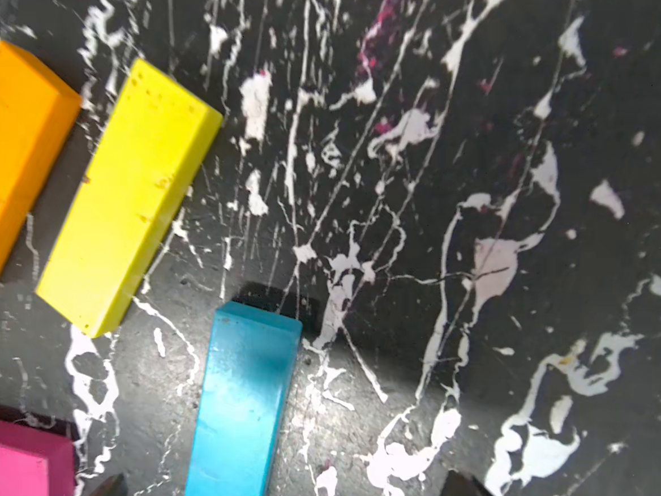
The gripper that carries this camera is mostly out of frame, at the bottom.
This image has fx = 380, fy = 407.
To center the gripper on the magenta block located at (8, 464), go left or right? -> left
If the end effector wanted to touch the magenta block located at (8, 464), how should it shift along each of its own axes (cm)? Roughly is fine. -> 12 cm to the left, 5 cm down, 5 cm forward
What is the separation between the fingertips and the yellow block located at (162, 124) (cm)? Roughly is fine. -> 11 cm
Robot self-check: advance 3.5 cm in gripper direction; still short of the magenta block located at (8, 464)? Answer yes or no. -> yes
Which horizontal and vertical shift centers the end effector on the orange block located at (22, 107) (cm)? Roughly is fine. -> 10 cm to the left, 8 cm up
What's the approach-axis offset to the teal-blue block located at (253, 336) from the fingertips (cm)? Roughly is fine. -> 4 cm
